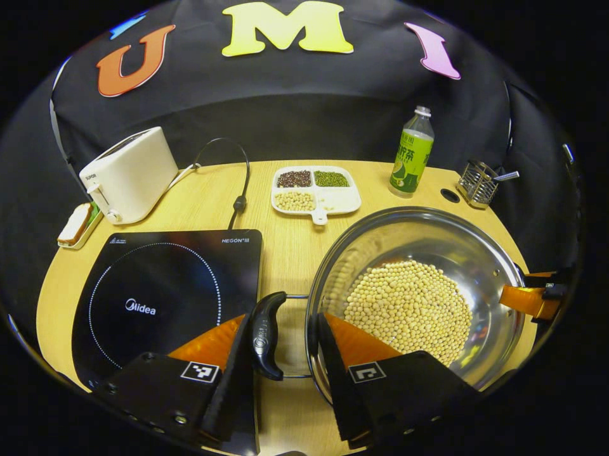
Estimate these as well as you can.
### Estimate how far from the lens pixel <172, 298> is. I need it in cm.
Somewhere near 15.9 cm.

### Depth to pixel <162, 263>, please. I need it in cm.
It's about 18.9 cm away.

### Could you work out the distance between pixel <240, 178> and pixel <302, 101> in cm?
~28.5 cm

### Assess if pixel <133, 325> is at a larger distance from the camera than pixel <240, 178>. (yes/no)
no

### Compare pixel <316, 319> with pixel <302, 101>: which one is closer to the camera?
Pixel <316, 319>, by the look of it.

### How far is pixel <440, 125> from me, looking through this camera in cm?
Depth: 46.8 cm.

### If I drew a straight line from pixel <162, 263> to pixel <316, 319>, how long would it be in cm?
Roughly 18.4 cm in a straight line.

